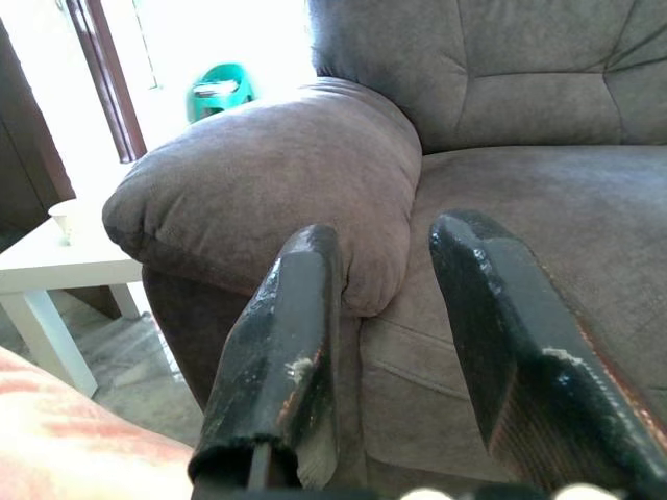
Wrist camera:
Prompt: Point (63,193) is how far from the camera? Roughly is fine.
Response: Approximately 96 cm.

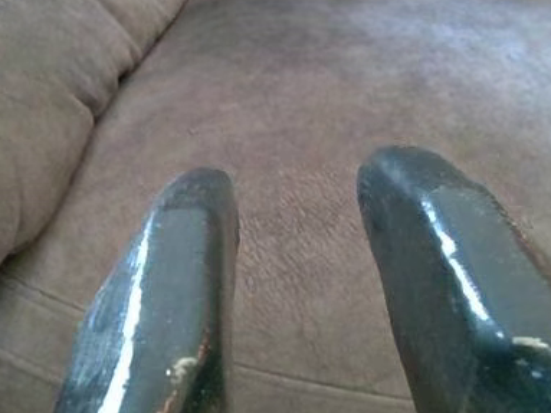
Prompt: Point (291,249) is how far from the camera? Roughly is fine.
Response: Approximately 31 cm.

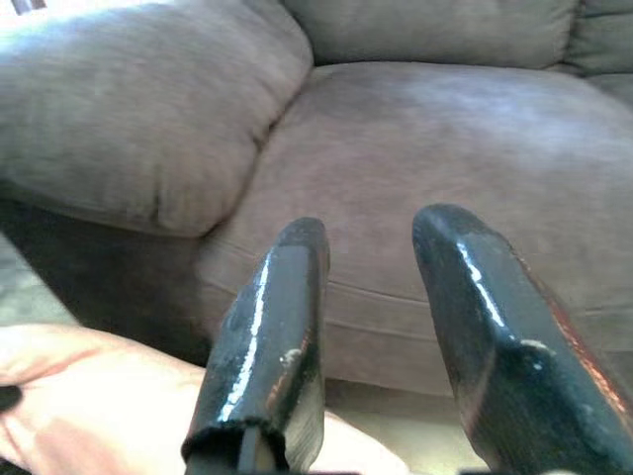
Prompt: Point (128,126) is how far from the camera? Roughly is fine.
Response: Approximately 30 cm.

